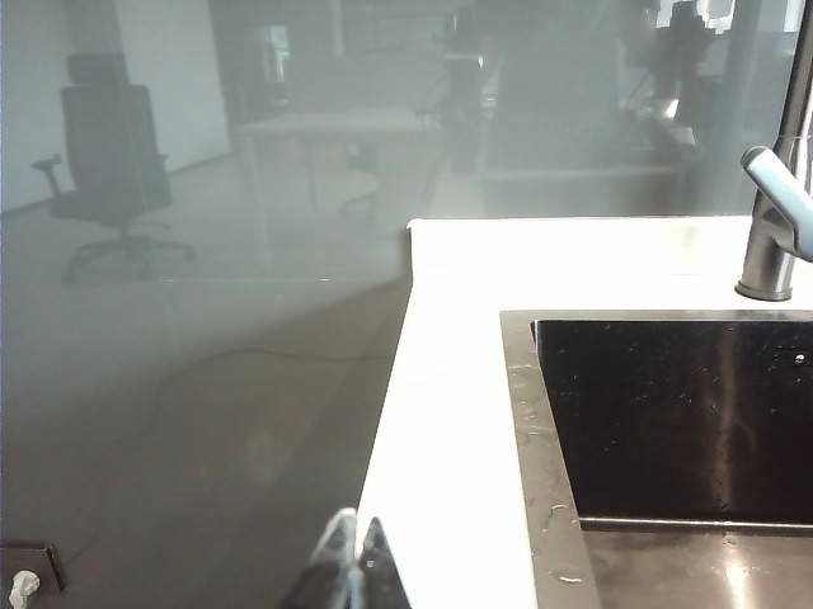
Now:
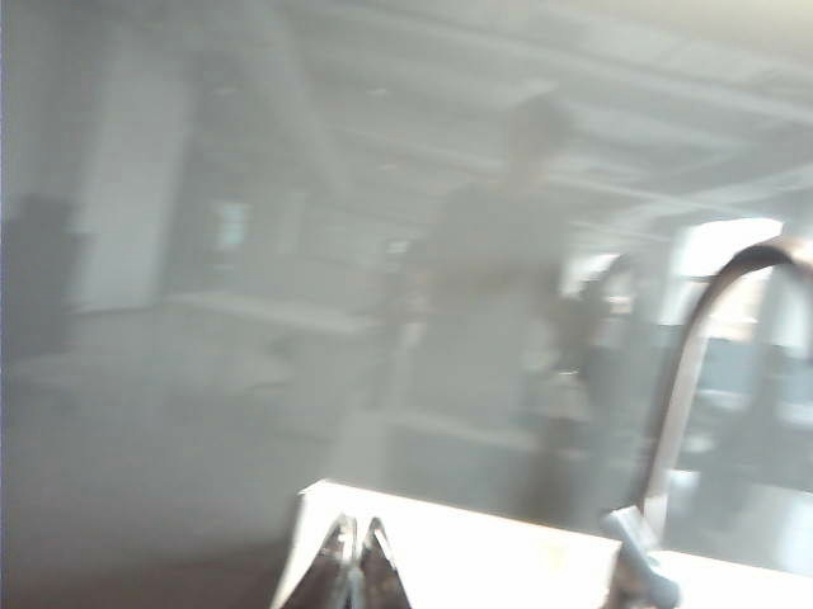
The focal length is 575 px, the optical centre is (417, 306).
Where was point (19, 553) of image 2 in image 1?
[168, 333]
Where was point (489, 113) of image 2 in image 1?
out of view
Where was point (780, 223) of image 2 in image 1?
out of view
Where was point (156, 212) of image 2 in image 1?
out of view
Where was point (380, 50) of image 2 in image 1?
out of view
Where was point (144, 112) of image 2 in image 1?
out of view
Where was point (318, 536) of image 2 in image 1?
[429, 267]
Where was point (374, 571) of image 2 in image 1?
on the gripper
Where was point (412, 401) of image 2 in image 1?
[499, 107]
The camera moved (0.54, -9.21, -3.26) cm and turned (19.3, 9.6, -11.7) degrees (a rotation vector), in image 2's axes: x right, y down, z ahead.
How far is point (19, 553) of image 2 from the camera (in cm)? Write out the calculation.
In image 1: (168, 333)
Lens distortion: small
With the camera's turn undone = (168, 333) rotated by (-19.3, -9.6, 11.7) degrees = (0, 477)
Shift in y = 477 - 553 = -76 px
Pixels from centre = 477 - 306 = 171 px
Depth = (focal length * move down - pixels from centre * move ahead) / shift = (575 * (-9.21) - 171 * (-3.26)) / (-76) = (-5295.75 - (-557.46)) / (-76) = -4738.29 / (-76) = 62.3 cm
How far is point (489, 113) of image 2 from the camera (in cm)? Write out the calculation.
In image 1: out of view, so can't triangulate
Estimated depth: about 62.6 cm
